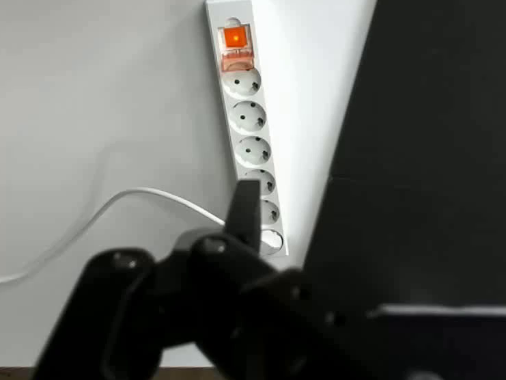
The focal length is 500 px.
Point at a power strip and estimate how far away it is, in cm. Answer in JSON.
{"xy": [229, 9], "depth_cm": 50.3}
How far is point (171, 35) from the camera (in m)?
0.540
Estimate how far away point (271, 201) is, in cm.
60.9
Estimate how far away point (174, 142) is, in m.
0.596
